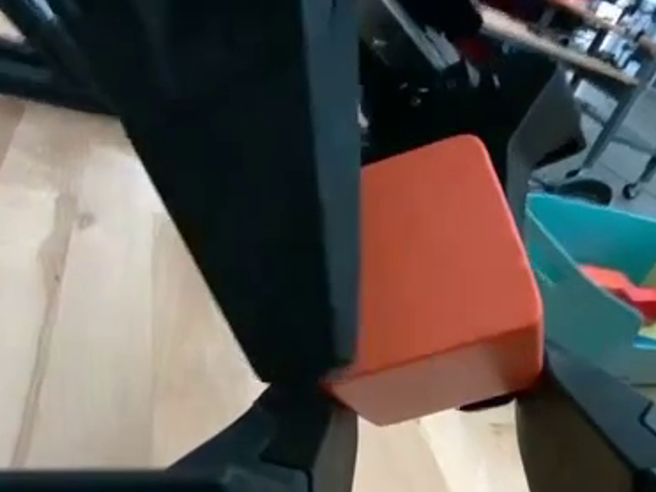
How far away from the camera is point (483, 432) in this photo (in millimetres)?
324

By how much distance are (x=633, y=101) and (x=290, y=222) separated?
4023mm

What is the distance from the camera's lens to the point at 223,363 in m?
0.306

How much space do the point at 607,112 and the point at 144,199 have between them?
4179 millimetres

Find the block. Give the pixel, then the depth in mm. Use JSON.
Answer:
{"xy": [446, 275], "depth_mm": 67}

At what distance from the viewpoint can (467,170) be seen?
0.072m

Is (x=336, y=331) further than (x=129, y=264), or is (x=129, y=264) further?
(x=129, y=264)

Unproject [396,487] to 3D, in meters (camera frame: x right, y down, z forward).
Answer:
(0.034, 0.117, 0.274)

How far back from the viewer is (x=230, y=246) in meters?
0.070

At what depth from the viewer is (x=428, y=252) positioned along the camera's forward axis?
0.069 m

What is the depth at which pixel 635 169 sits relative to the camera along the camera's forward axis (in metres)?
4.022

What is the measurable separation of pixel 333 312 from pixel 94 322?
262 millimetres

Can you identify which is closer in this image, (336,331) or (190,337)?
(336,331)

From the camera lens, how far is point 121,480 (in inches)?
1.47

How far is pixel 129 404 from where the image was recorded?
0.879 ft

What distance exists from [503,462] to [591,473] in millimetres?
268

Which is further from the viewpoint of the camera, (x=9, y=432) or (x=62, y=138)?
(x=62, y=138)

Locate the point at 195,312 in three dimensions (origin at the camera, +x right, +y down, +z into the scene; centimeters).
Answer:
(-7.4, 3.8, 33.2)
